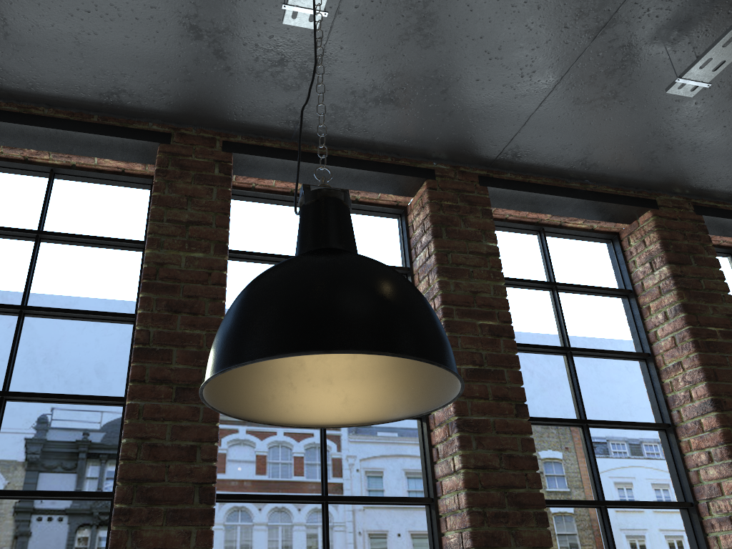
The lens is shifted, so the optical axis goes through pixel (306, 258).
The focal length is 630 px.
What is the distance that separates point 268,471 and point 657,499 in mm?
1728

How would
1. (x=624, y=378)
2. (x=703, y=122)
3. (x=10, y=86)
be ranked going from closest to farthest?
(x=10, y=86)
(x=703, y=122)
(x=624, y=378)

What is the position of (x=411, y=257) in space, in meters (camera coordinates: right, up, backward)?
(0.50, 0.00, -2.99)

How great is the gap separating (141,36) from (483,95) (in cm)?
138

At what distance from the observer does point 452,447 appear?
7.86 ft

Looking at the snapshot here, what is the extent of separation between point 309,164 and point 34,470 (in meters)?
1.63

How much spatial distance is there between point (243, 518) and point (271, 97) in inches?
64.8

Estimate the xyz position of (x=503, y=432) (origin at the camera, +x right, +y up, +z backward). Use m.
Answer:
(0.76, -0.66, -2.41)

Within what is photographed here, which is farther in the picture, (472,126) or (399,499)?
(472,126)

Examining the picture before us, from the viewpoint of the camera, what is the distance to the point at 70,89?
2.54 m

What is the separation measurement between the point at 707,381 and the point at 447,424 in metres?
1.25

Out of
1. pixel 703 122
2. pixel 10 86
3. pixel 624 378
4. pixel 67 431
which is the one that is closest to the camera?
pixel 67 431

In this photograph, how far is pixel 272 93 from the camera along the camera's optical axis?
101 inches

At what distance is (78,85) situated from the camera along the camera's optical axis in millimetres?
2518

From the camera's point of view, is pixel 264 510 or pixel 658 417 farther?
pixel 658 417

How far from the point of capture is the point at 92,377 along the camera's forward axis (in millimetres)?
2429

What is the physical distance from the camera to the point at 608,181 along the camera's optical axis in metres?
3.17

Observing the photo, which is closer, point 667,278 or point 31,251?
point 31,251

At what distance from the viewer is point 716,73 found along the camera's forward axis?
233cm

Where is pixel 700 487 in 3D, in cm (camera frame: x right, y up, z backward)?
(171, -99, -273)

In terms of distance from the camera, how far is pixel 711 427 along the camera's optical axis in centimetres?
270

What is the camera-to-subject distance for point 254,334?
3.67ft

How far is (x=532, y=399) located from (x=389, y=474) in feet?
2.57
